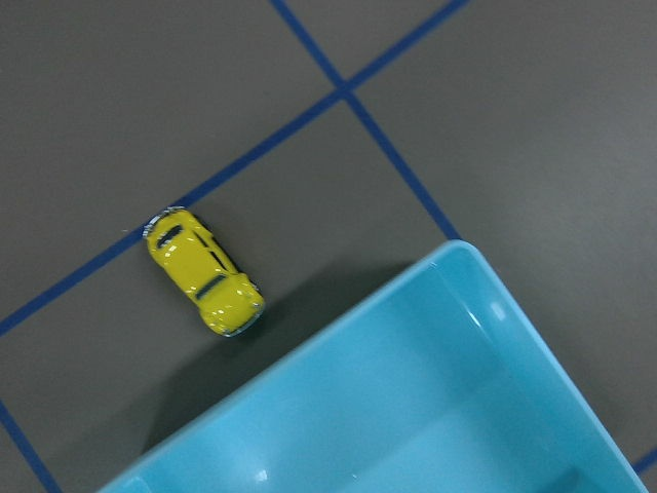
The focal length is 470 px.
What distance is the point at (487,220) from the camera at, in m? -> Roughly 0.399 meters from the viewpoint.
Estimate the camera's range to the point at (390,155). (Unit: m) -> Close to 0.402 meters.
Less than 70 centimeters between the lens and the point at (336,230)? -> Yes
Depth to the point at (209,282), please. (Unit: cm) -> Looks like 36.8 centimeters.
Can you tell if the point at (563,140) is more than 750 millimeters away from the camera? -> No
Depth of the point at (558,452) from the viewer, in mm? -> The point at (558,452) sits about 387 millimeters away.
